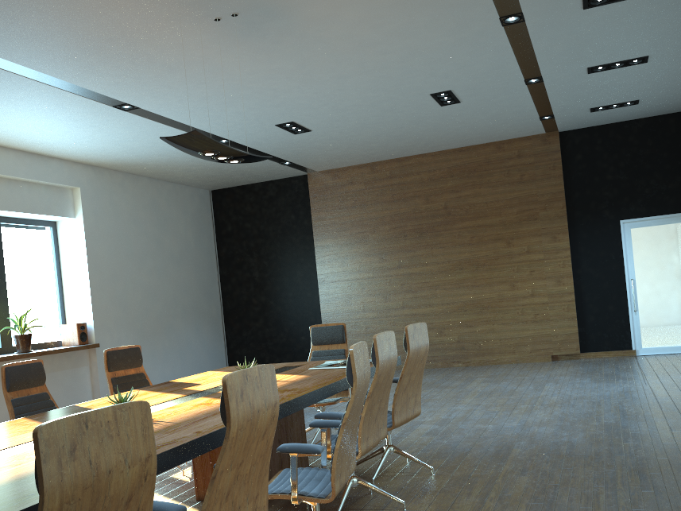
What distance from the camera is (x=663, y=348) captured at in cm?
1098

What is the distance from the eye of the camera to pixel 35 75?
671 centimetres

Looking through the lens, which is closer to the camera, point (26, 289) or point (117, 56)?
point (117, 56)

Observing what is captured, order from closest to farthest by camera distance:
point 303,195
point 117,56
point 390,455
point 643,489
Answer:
point 643,489 < point 390,455 < point 117,56 < point 303,195

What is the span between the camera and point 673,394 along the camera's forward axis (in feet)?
24.4

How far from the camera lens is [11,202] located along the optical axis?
9.28m

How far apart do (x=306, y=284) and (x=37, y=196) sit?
5073 millimetres

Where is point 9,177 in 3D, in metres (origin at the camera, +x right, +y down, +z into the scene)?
(-4.31, -1.01, 9.24)

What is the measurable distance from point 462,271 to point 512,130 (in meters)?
2.45

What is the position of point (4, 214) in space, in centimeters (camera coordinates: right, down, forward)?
(-447, -55, 940)

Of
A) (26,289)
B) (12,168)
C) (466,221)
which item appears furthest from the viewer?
(466,221)

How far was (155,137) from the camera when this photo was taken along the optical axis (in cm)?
941

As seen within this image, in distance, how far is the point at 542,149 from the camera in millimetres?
11611

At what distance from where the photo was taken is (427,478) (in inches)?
198

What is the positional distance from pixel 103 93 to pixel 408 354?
4475 mm

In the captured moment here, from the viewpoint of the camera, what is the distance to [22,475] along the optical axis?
2.66 meters

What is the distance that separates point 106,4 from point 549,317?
851 centimetres

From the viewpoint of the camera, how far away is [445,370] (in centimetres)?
1160

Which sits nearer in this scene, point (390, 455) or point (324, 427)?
point (324, 427)

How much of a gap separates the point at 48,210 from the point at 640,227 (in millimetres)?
8901

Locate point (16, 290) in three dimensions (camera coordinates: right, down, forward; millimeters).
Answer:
(-4458, 482, 9641)

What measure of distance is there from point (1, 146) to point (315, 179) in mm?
5505

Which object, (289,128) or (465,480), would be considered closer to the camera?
(465,480)
